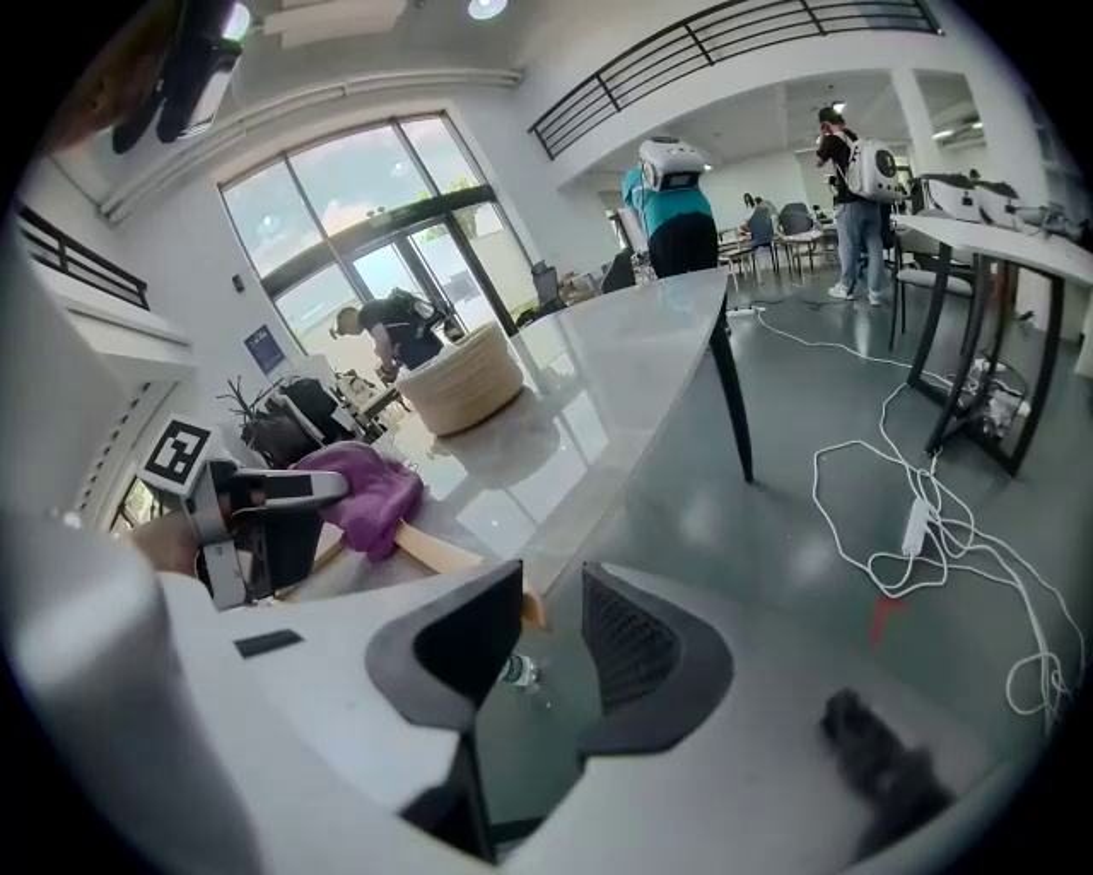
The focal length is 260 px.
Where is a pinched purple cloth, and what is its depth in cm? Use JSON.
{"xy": [385, 493], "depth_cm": 21.4}
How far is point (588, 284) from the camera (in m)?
3.60
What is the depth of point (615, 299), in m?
0.61
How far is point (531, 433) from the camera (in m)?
0.25
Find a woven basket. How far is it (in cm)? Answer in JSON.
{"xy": [472, 378], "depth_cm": 27.4}
